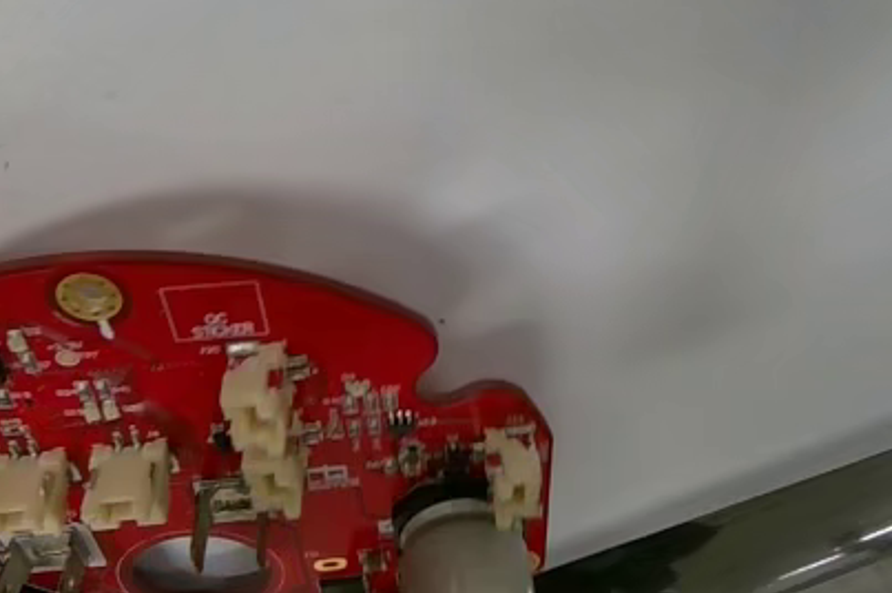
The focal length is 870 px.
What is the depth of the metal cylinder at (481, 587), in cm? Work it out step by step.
Real span ≈ 1.6 cm
Edges: (401, 591), (531, 585)
Span in the image = √((531 − 401)² + (591 − 585)²) = 130 px
Distance = focal length × real span ÷ span in the image = 870 × 1.6 ÷ 130 = 10.7 cm
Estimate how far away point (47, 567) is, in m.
0.11
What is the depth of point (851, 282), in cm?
12.0
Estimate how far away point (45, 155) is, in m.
0.09
